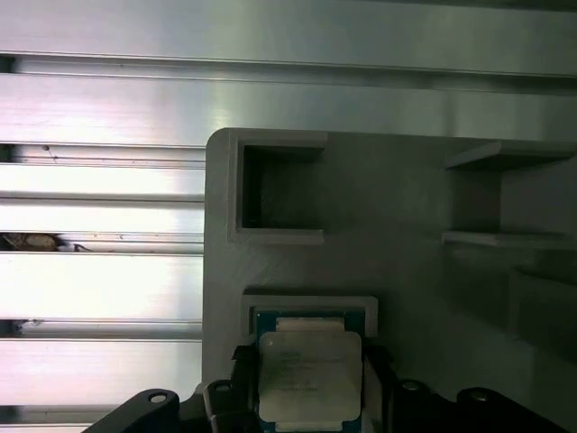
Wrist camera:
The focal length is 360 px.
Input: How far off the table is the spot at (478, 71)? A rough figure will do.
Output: Roughly 0 millimeters.
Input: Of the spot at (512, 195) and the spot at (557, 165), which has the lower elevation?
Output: The spot at (512, 195).
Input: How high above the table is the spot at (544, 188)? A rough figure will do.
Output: Roughly 32 millimeters.
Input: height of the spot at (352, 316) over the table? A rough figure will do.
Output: Roughly 17 millimeters.
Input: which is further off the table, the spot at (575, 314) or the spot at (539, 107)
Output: The spot at (575, 314).
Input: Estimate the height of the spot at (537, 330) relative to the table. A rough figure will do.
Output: Roughly 21 millimeters.
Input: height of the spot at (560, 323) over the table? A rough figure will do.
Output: Roughly 32 millimeters.
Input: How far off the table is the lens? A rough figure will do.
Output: Roughly 164 millimeters.
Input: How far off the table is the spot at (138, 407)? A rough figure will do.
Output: Roughly 70 millimeters.
